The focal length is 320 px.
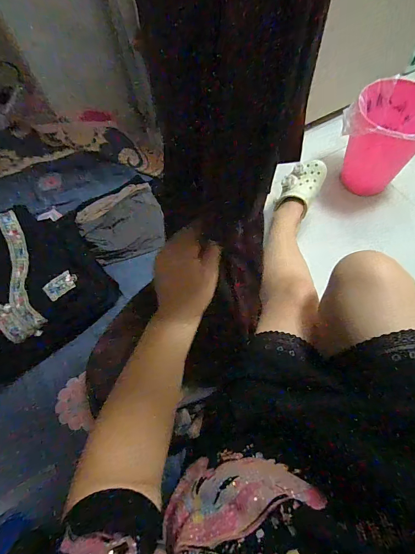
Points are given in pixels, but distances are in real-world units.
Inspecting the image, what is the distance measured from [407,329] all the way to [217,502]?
1.165 ft

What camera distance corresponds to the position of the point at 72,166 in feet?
3.126

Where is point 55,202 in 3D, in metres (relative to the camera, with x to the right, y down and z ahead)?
(-0.427, -0.208, 0.923)

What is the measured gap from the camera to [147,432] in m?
0.363

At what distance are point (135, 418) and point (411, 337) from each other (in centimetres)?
38.9

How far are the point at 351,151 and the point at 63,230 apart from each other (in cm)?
97.2

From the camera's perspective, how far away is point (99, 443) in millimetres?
346

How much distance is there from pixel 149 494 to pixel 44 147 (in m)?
0.958

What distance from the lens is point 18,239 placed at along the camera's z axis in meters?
0.678

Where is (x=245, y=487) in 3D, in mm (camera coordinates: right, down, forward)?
(31, 168, 256)

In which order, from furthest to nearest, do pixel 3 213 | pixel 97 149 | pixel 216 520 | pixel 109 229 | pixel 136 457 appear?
pixel 97 149 → pixel 109 229 → pixel 3 213 → pixel 136 457 → pixel 216 520

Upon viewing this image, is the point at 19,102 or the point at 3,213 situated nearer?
the point at 3,213

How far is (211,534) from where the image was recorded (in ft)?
0.805

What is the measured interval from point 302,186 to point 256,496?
916 mm

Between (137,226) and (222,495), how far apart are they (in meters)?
0.650

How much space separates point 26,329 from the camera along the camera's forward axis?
623mm

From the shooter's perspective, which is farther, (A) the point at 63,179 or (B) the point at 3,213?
(A) the point at 63,179

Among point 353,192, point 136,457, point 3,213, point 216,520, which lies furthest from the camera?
point 353,192

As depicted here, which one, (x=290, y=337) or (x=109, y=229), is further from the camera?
(x=109, y=229)

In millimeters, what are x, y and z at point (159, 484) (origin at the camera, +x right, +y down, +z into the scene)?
(-52, 225, 349)

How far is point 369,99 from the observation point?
103.2 centimetres

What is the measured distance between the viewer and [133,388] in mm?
375

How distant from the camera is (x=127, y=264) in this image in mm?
784
